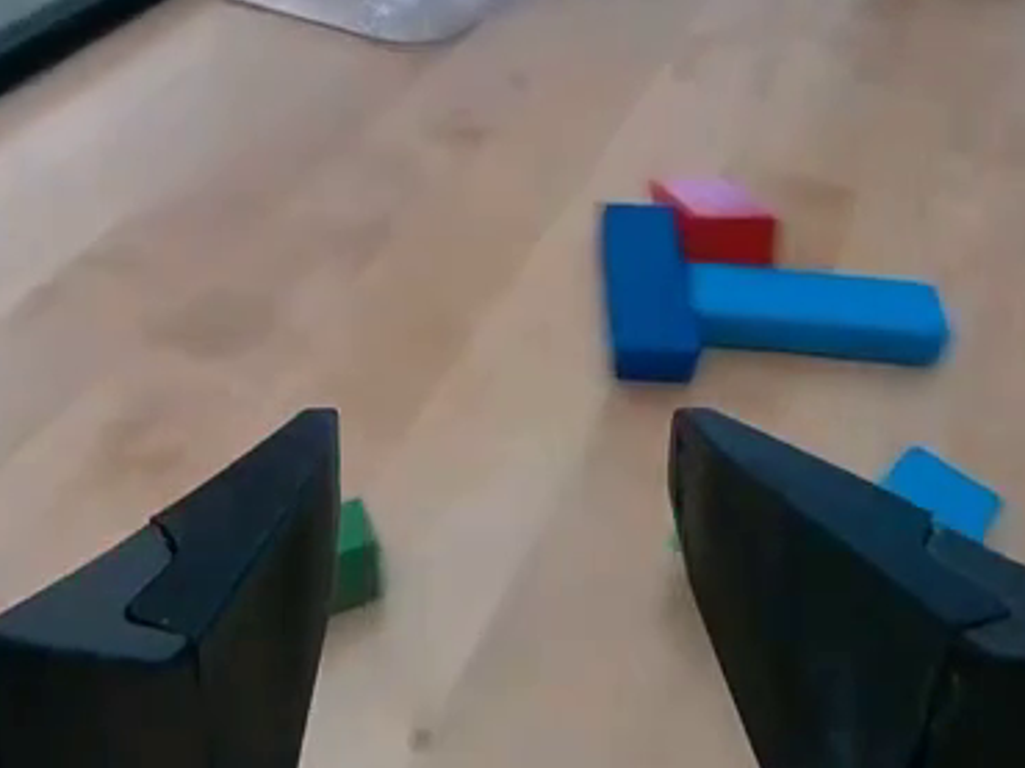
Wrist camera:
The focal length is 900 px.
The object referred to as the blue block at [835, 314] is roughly seventy-six millimetres long.
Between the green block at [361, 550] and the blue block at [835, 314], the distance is one hundred sixty-four millimetres.
